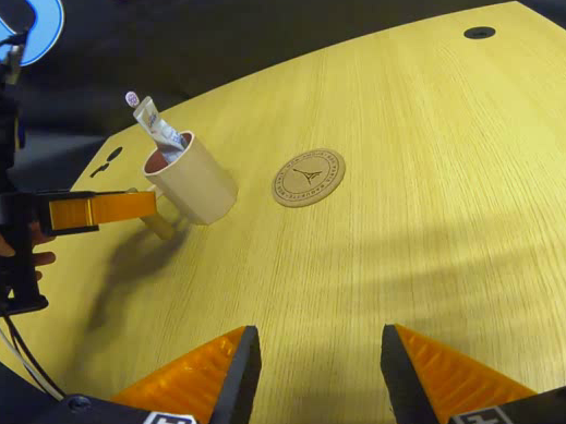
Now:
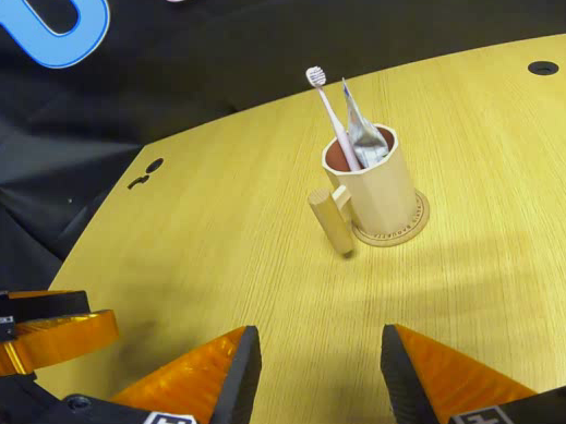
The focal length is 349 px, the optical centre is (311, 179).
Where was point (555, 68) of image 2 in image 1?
[492, 32]
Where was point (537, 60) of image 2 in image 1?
[473, 26]
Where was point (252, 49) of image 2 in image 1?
[195, 36]
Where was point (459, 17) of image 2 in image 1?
out of view
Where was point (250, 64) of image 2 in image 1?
[195, 51]
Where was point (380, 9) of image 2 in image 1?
out of view
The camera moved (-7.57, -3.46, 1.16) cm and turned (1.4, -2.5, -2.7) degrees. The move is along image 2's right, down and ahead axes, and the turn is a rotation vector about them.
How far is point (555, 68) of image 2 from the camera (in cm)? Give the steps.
Same point in image 1: (492, 32)
Lens distortion: too large to triangulate
Depth: about 44.6 cm
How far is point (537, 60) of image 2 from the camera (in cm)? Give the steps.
Same point in image 1: (473, 26)
Lens distortion: too large to triangulate
Depth: about 48.3 cm
